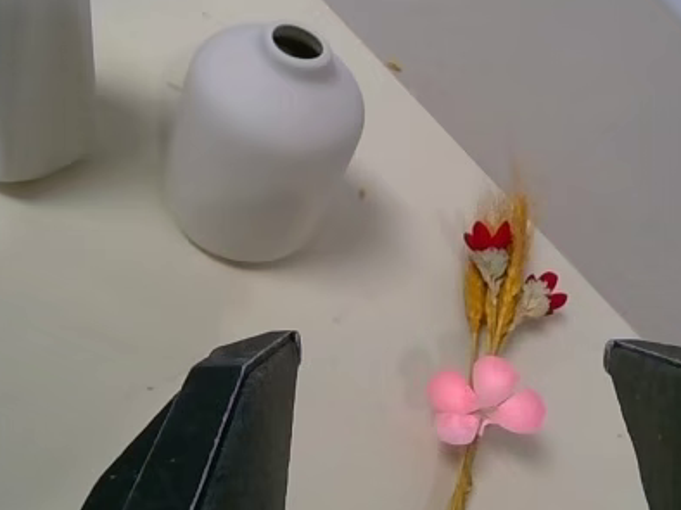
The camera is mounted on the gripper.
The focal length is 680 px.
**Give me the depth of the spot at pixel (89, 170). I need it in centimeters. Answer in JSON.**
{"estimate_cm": 31.7}

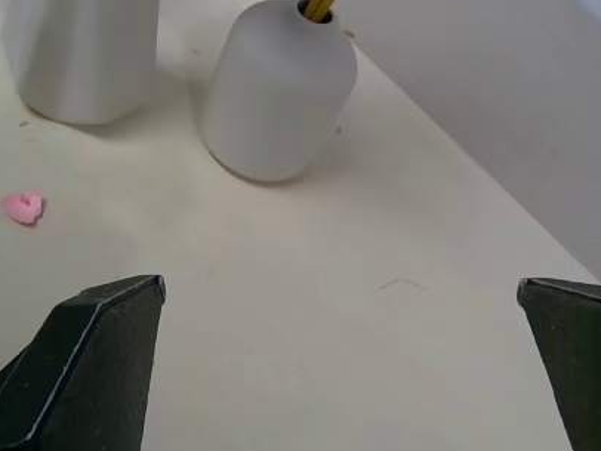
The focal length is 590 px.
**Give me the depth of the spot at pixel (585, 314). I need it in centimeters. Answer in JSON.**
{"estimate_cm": 8.4}

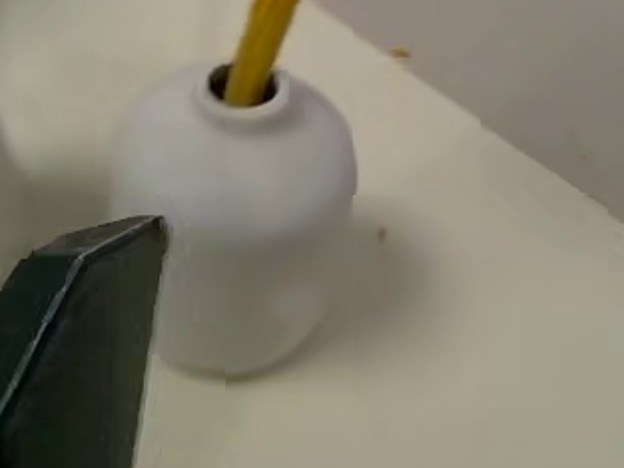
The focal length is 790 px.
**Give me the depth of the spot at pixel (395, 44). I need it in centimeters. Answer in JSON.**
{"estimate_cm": 40.2}

